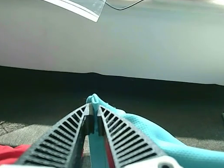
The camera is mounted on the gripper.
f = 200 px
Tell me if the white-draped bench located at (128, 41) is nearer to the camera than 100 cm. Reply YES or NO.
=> YES
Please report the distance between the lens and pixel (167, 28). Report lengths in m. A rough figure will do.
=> about 0.53 m
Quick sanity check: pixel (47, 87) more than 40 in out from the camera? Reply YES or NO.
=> NO
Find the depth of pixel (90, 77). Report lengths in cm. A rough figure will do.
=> about 71 cm
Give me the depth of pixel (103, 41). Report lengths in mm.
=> about 578 mm
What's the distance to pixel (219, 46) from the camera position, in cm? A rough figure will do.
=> about 55 cm
